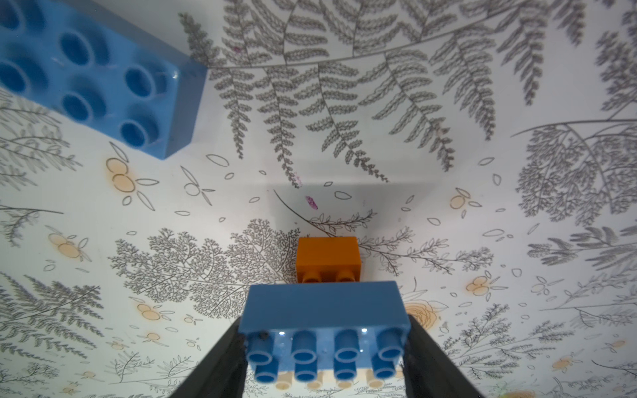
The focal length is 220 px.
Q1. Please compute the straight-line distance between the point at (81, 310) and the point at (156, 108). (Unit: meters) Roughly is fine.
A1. About 0.16 m

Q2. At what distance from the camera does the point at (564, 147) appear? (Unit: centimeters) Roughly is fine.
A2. About 10 cm

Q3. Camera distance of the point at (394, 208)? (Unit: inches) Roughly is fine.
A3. About 4 in

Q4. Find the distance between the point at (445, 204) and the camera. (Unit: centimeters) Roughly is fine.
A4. About 11 cm

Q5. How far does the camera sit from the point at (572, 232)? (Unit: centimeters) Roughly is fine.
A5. About 12 cm

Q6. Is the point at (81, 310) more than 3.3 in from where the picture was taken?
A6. Yes

